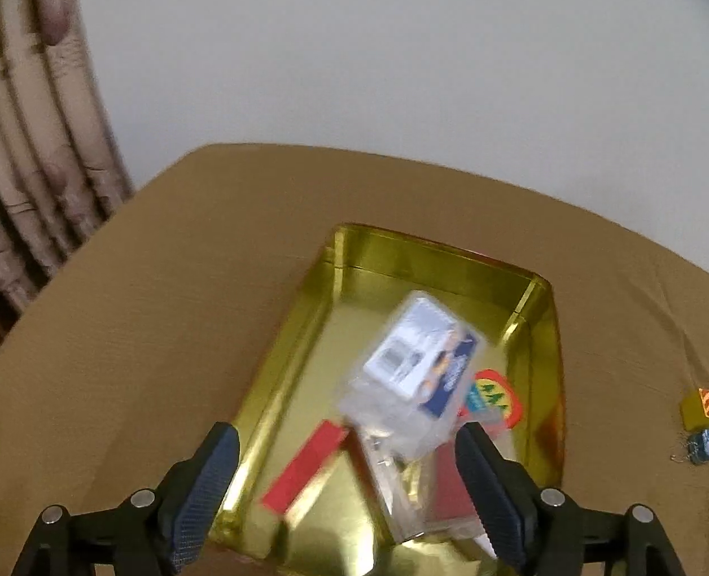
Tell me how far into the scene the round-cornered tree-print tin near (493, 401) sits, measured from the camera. 19.8 cm
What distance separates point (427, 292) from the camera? 28.6 cm
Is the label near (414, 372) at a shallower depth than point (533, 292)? Yep
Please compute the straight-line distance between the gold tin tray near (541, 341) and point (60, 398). 38.3 cm
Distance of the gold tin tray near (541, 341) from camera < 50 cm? Yep
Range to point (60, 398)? 20.2 cm
